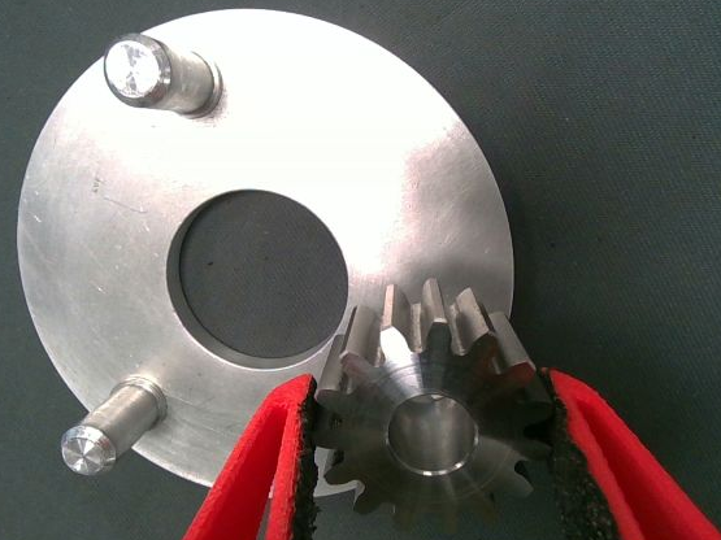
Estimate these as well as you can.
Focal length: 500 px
| estimated depth of the shiny disc at (108,239) | 0.134 m |
| estimated depth of the point at (183,421) | 0.145 m |
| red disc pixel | No red disc visible |
